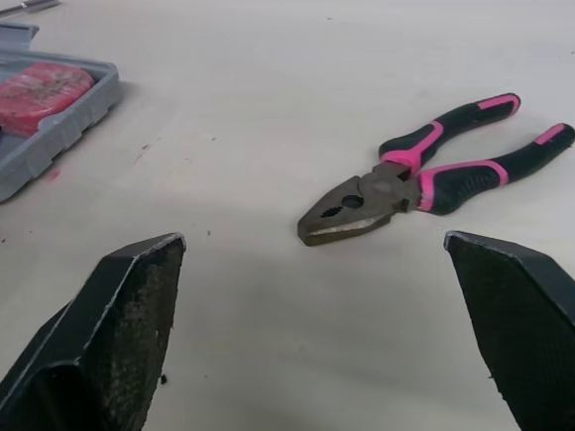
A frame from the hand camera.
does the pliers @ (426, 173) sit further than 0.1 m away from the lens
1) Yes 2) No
1)
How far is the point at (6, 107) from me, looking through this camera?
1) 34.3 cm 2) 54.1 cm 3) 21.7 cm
3)
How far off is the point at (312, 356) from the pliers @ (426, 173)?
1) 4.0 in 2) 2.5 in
1)
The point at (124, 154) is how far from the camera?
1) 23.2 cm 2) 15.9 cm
1)
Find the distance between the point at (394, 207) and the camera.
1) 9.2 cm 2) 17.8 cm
2)
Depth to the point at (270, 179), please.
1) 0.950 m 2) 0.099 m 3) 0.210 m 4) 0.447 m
3)
